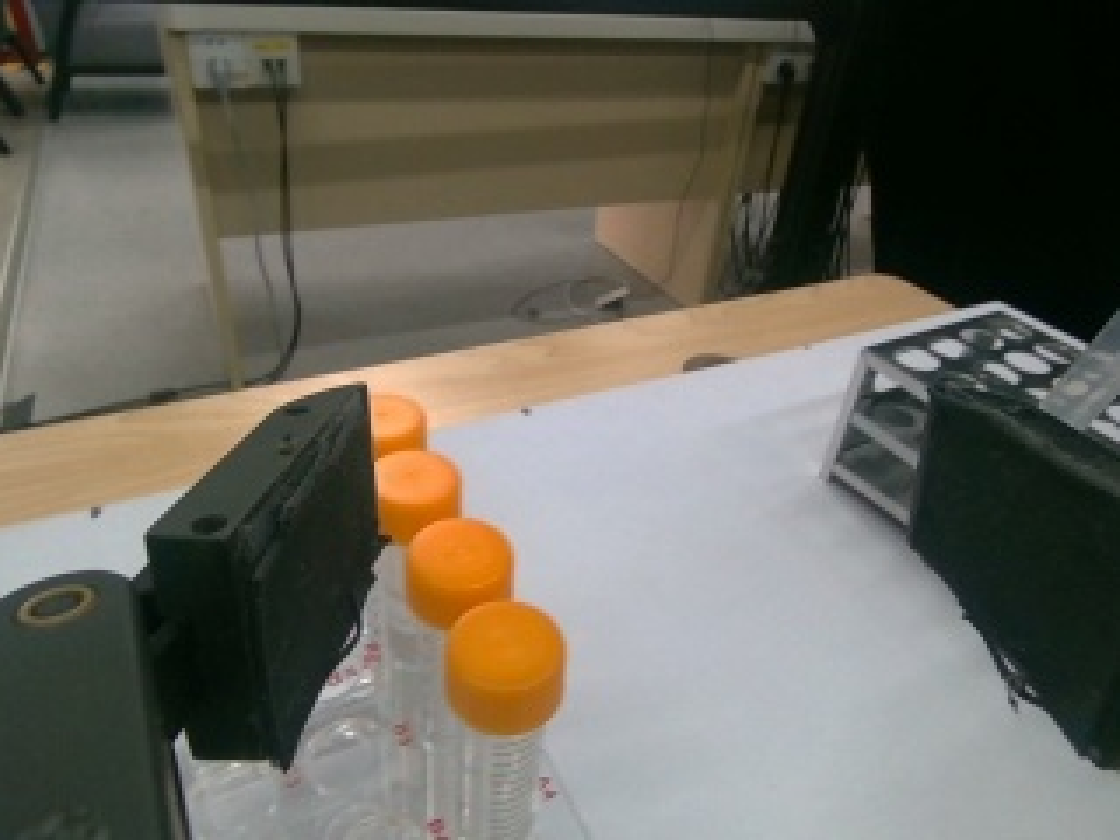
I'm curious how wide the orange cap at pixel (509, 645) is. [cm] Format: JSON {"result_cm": 1.9}
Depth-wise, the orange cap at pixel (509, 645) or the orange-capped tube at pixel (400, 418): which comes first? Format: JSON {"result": "orange cap"}
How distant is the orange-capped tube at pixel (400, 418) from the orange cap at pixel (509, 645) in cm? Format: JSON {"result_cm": 7.2}
